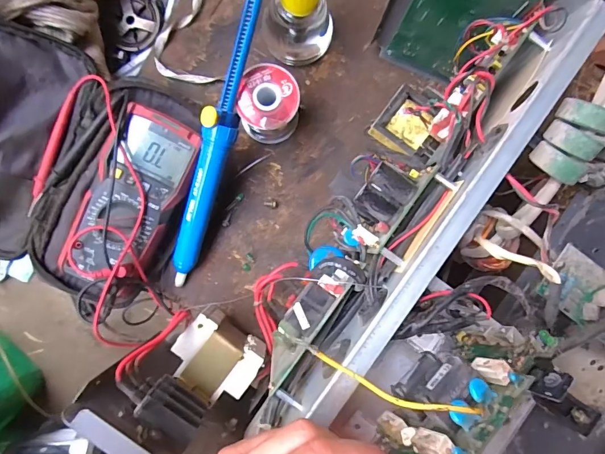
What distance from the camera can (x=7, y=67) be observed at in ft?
1.24

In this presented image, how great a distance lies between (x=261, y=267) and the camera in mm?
446

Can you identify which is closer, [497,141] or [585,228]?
[497,141]

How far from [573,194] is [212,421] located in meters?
0.47

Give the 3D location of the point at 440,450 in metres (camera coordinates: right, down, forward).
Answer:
(0.068, 0.110, 0.196)

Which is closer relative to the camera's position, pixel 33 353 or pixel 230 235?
pixel 230 235

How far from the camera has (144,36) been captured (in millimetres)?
445

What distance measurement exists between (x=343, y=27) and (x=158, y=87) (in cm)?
22.2

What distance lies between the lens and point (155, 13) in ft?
1.45

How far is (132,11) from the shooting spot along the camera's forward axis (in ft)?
1.44

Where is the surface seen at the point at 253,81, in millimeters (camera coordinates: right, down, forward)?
(-48, -142, 387)

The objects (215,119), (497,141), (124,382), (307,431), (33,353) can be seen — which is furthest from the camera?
(33,353)

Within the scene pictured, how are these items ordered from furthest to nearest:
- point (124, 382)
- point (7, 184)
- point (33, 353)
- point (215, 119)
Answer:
point (33, 353), point (7, 184), point (215, 119), point (124, 382)

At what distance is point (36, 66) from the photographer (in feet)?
1.26

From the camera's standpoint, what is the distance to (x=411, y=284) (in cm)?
25.1

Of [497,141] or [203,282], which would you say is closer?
[497,141]

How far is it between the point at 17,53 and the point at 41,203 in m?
0.15

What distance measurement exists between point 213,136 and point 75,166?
150 millimetres

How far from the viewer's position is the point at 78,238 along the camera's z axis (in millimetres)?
383

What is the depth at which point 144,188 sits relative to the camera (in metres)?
0.39

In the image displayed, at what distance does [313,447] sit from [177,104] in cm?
36.5

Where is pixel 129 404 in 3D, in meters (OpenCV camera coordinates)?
(-0.124, 0.128, 0.286)

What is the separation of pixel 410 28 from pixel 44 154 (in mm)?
391
